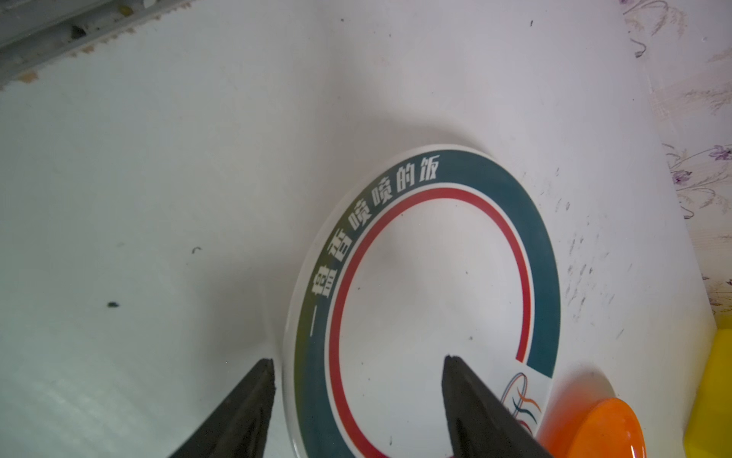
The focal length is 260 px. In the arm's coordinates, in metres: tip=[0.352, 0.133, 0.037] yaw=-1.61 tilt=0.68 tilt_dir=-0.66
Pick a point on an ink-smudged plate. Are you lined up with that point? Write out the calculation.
Ink-smudged plate: pixel (428, 279)
Going straight down, the gripper lands at: (337, 351)
Gap right in the picture ≈ 0.056 m
Gap up in the picture ≈ 0.026 m
Picture right, in the arm's axes = (cos(yaw), sin(yaw)) = (cos(-1.61), sin(-1.61)) = (-0.039, -0.999)
Picture up, in the arm's axes = (-sin(yaw), cos(yaw)) = (0.999, -0.039)
Move = gap right × picture right + gap up × picture up = 0.056 × (-0.039, -0.999) + 0.026 × (0.999, -0.039) = (0.024, -0.057) m
New position = tip + move = (0.352, 0.133) + (0.024, -0.057) = (0.376, 0.076) m
Distance to move = √(0.024² + (-0.057)²) = 0.062 m
Lined up (within 0.02 m)? 0.062 ≥ 0.02, so no
